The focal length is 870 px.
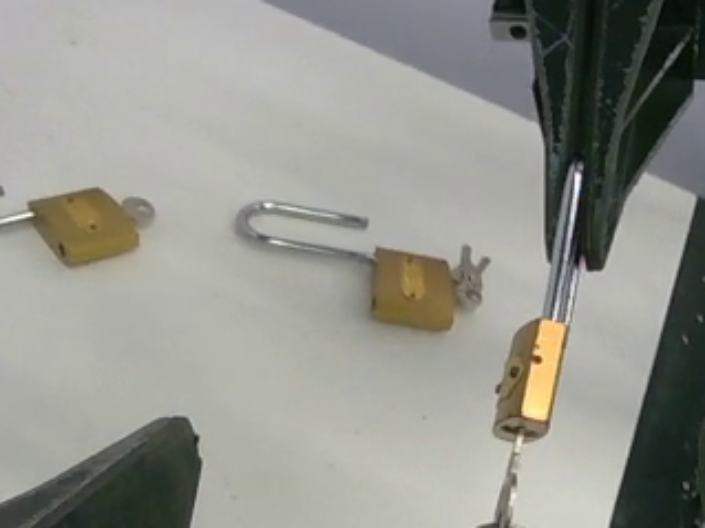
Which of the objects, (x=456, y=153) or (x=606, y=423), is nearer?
(x=606, y=423)

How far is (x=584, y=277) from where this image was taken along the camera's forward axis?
22.12 inches

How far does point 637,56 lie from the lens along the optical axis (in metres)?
0.22

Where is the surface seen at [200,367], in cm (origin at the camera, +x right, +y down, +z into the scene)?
(-7.4, 5.2, 43.3)

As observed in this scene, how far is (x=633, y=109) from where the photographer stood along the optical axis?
0.24 m

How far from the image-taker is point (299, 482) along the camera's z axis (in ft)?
1.28

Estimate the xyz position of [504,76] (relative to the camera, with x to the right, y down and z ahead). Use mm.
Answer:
(142, -172, 795)

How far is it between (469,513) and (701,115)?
1.584 ft

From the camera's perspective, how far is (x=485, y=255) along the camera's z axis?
558mm

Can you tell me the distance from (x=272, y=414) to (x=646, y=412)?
219 mm

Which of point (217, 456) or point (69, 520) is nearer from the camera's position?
point (69, 520)

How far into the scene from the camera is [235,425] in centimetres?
40.9

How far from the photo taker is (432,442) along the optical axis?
42.4 cm

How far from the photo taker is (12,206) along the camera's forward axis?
19.60 inches

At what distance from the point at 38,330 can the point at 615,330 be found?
328 mm

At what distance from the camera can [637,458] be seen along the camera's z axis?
45.6 cm

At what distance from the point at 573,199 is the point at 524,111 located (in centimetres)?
59.2

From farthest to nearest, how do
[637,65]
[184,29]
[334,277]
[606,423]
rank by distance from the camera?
[184,29]
[334,277]
[606,423]
[637,65]

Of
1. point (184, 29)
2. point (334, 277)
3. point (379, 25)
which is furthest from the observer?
point (379, 25)

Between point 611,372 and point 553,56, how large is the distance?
30.6 cm

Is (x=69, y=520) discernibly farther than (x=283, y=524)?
No

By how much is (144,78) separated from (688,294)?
414 mm

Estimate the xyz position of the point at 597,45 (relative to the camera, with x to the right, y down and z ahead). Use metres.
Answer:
(0.065, -0.058, 0.226)
